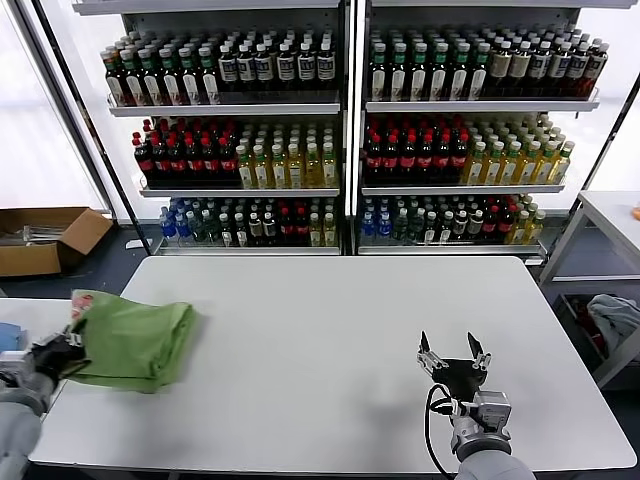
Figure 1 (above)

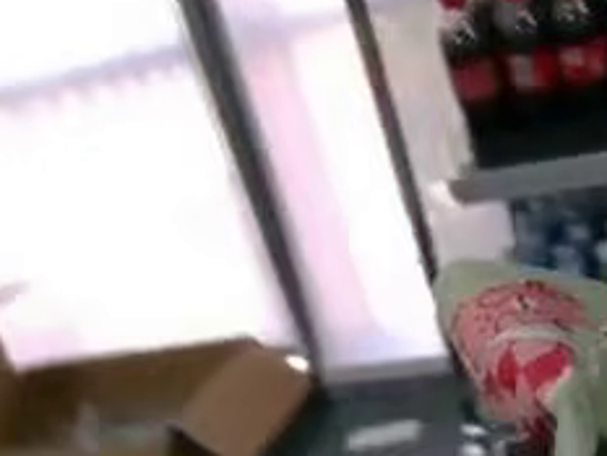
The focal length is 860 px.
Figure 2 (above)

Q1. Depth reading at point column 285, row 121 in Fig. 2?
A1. From where the picture was taken, point column 285, row 121 in Fig. 2 is about 197 cm away.

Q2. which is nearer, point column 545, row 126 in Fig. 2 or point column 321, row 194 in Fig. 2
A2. Of the two, point column 545, row 126 in Fig. 2 and point column 321, row 194 in Fig. 2, the one nearest the camera is point column 545, row 126 in Fig. 2.

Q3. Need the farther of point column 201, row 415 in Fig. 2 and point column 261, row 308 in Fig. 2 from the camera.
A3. Out of point column 201, row 415 in Fig. 2 and point column 261, row 308 in Fig. 2, the one further from the camera is point column 261, row 308 in Fig. 2.

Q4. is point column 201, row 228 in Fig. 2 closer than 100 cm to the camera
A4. no

